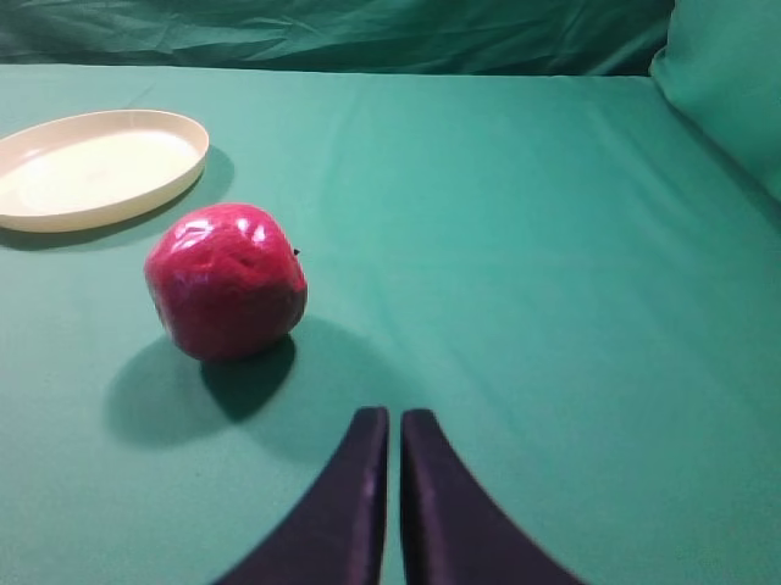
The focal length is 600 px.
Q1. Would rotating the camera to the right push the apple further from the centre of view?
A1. Yes.

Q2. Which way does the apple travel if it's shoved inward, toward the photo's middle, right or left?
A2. Right.

